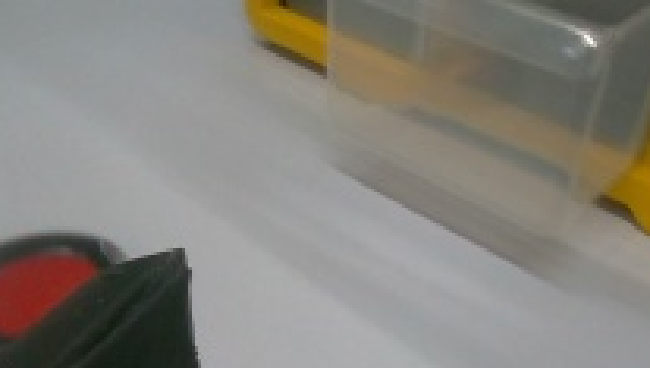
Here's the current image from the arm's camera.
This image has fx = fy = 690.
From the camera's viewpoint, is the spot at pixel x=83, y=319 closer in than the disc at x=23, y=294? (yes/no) Yes
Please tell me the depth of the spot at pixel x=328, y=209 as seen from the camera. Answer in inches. ~11.6 in
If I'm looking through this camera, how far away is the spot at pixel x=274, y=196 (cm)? ~30.2 cm
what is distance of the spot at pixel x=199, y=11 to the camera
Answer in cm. ~48.9 cm
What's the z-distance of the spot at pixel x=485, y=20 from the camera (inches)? ~8.3 in
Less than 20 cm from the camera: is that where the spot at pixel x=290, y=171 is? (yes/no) No
